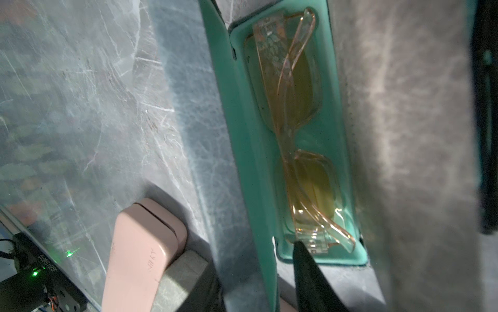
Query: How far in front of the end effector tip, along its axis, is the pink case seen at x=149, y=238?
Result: The pink case seen at x=149, y=238: 1.9 inches.
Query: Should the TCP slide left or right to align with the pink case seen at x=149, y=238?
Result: Going by the photo, left.
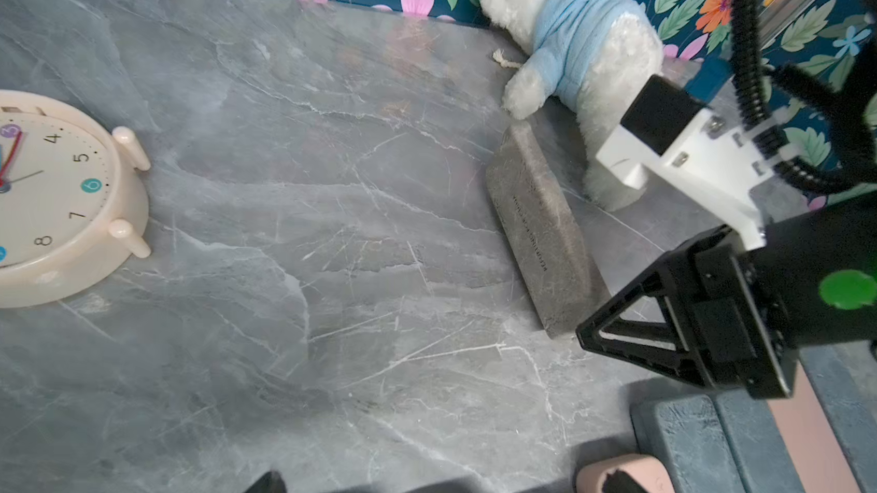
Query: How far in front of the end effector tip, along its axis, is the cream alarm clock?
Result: The cream alarm clock: 6.0 inches.
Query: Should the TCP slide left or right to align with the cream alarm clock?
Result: Going by the photo, left.
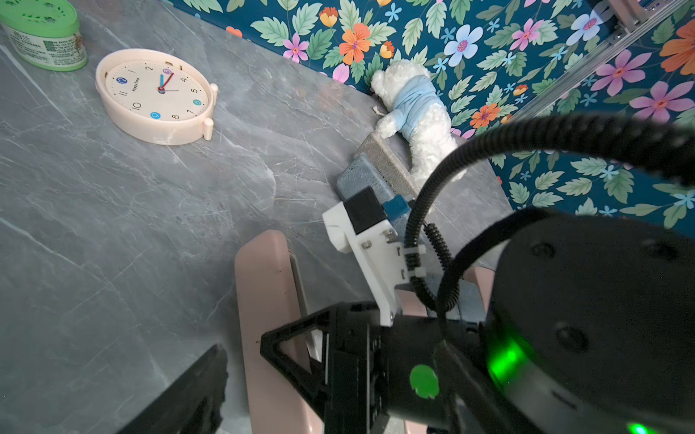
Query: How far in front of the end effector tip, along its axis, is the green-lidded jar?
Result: The green-lidded jar: 10.7 inches.
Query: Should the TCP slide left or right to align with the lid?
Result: Going by the photo, left.
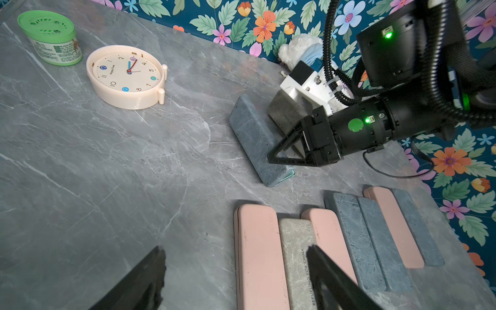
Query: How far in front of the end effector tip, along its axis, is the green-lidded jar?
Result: The green-lidded jar: 11.2 inches.
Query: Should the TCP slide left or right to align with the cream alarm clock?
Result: Going by the photo, left.
